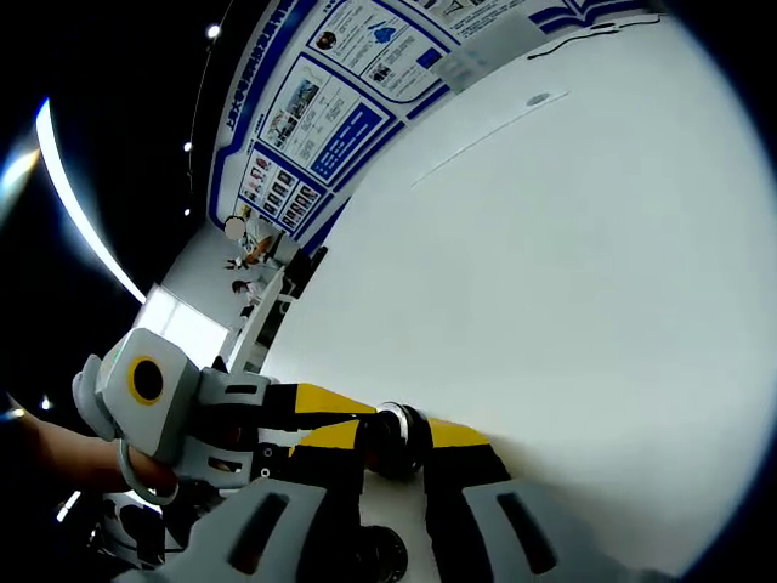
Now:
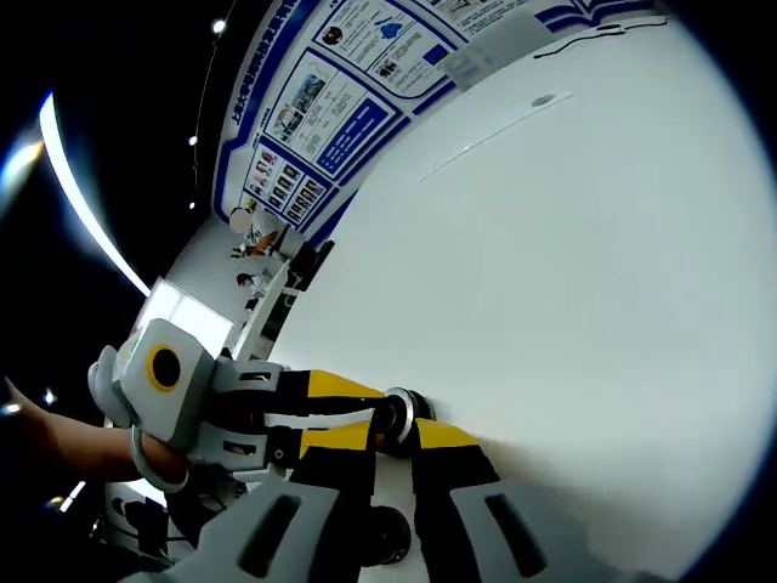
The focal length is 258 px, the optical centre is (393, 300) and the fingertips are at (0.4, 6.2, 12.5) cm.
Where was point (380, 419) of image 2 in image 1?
[370, 427]
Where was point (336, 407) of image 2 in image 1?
[325, 423]
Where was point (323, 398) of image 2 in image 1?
[311, 414]
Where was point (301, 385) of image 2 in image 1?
[289, 400]
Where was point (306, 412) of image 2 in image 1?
[294, 427]
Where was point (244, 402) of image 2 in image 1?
[230, 416]
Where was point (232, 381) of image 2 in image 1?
[218, 394]
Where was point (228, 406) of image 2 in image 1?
[214, 420]
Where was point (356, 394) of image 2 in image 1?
[346, 409]
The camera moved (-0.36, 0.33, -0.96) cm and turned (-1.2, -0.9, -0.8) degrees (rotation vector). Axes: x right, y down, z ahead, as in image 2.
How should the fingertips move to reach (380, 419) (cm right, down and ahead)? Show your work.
Same point in image 1: (370, 427)
Lens distortion: too large to triangulate
Depth by eye ≈ 13.5 cm
Right of the camera ≈ -0.7 cm
Down from the camera ≈ 6.7 cm
From the fingertips = (right, down, depth) − fingertips = (-0.7, 6.7, 13.5) − (0.4, 6.2, 12.5) = (-1.1, 0.5, 1.0) cm
If I closed now, would that point be between the fingertips? maybe
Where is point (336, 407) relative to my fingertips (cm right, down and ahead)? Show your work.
Same point in image 1: (325, 423)
Lens distortion: too large to triangulate
Depth by eye ≈ 13.9 cm
Right of the camera ≈ -3.3 cm
Down from the camera ≈ 6.2 cm
From the fingertips = (right, down, depth) − fingertips = (-3.3, 6.2, 13.9) − (0.4, 6.2, 12.5) = (-3.7, 0.0, 1.4) cm
If I closed now, would that point be between the fingertips? maybe
